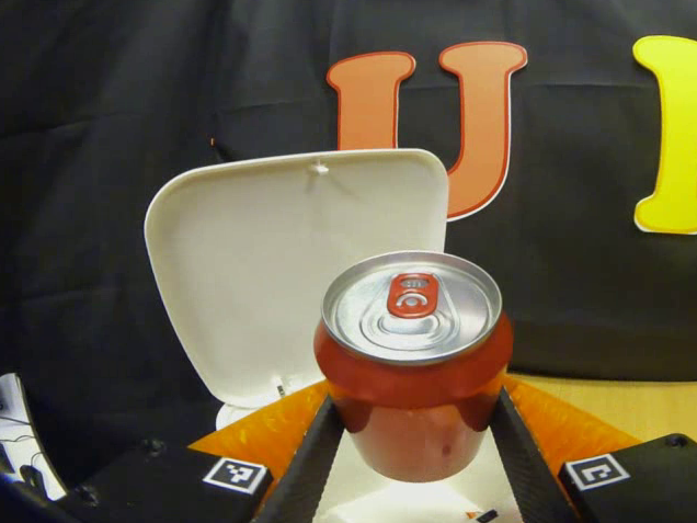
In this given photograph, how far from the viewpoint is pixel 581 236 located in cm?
36.8

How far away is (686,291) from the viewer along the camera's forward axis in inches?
11.72

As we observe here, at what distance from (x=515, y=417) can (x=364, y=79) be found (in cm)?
50.2

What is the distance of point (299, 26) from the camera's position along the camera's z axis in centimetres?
47.4

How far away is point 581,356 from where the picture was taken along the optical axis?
0.429 meters

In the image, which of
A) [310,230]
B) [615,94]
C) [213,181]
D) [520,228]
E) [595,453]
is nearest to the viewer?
[595,453]

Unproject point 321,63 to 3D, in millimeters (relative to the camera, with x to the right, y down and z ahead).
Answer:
(-61, -353, 478)

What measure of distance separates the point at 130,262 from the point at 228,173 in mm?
568

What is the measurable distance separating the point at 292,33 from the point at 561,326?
0.697 metres

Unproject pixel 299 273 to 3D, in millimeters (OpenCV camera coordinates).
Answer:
(-29, 8, 202)

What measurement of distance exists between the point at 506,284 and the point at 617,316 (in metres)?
0.172

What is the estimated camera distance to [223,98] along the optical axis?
61.8cm

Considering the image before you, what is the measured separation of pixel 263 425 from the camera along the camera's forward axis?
0.109 m

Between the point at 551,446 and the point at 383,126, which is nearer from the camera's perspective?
the point at 551,446

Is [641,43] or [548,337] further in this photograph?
[548,337]

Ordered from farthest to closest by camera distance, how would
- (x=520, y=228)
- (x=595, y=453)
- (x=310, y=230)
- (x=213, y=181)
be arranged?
1. (x=520, y=228)
2. (x=310, y=230)
3. (x=213, y=181)
4. (x=595, y=453)

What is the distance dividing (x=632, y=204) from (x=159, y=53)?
846 millimetres

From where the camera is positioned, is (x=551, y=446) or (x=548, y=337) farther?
(x=548, y=337)

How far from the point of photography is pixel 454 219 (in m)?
0.461

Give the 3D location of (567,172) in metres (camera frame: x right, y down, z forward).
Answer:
(0.261, -0.122, 0.351)

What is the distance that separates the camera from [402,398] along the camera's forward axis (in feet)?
0.285

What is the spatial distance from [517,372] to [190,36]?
38.08 inches

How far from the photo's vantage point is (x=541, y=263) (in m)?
0.412
